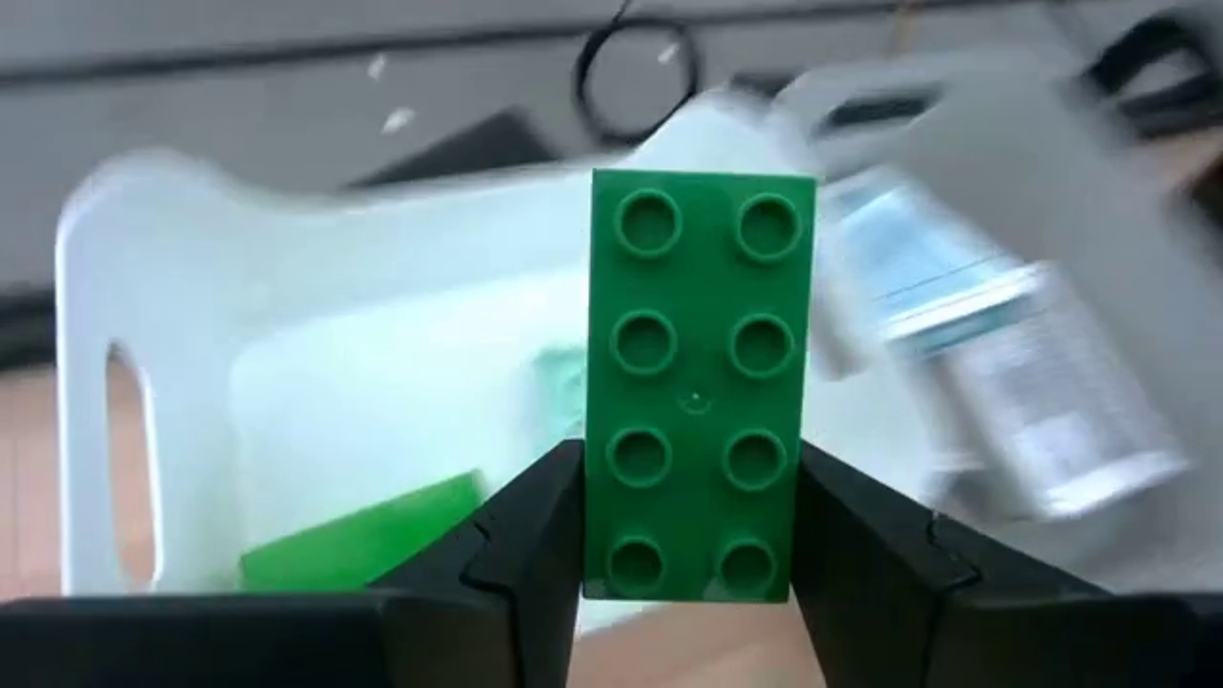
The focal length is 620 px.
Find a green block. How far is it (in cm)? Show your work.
Location: (702, 237)
Endpoints: (691, 599), (704, 175)
Size in pixels = √((704 − 691)² + (599 − 175)²) = 424 px
True size ≈ 6.1 cm
Depth = focal length × true size / size in pixels = 620 × 6.1 / 424 = 8.9 cm
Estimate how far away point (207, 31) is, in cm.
132.7
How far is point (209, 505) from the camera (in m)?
0.176
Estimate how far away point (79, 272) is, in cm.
13.8
